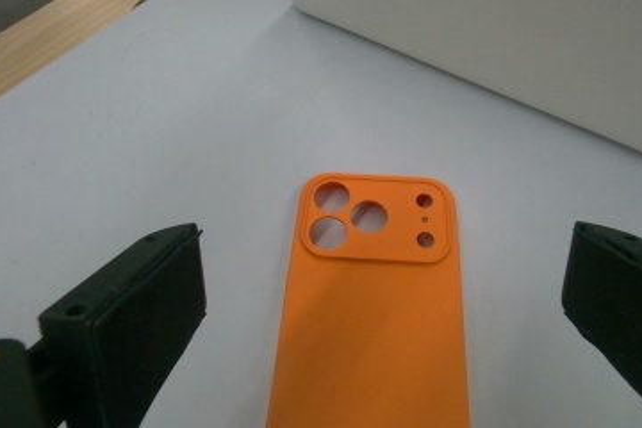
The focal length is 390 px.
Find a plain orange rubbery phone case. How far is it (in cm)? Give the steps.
Position in the image: (370, 329)
Opposite edges: (284, 300), (460, 300)
Span in pixels = 460 - 284 = 176 px
Physical span ~ 7.4 cm
Distance = focal length * physical span / span in pixels = 390 * 7.4 / 176 = 16.4 cm
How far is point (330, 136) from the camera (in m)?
0.218
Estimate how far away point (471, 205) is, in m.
0.195
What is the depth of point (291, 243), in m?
0.188
